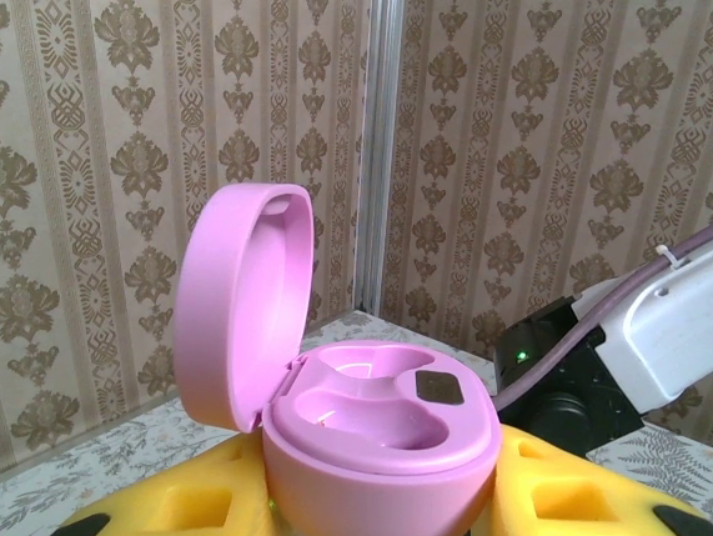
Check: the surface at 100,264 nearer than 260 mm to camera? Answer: nope
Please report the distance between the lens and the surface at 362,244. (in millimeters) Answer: roughly 931 mm
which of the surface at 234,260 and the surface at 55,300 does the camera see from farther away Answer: the surface at 55,300
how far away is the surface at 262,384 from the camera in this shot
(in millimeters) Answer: roughly 96 mm
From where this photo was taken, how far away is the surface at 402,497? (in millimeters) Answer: roughly 65 mm
